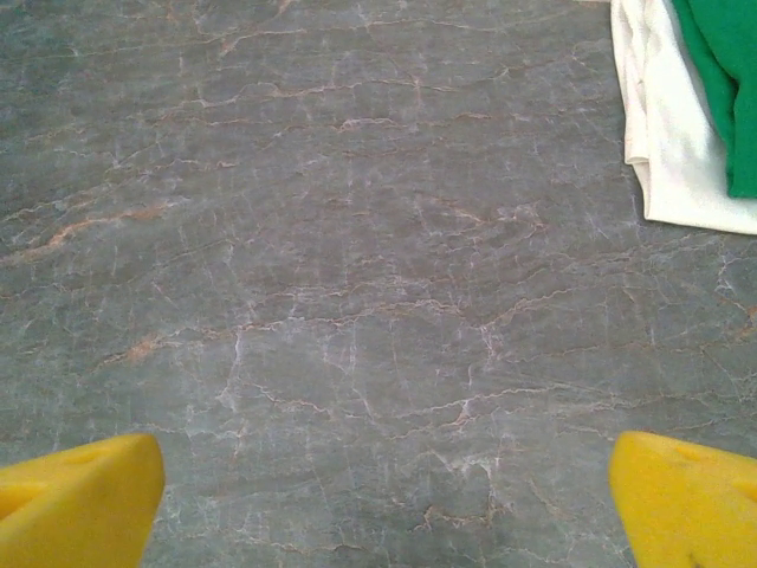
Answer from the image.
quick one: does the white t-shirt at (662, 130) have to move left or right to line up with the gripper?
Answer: left
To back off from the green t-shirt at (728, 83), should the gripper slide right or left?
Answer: left
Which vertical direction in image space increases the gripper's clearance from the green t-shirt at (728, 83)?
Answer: down
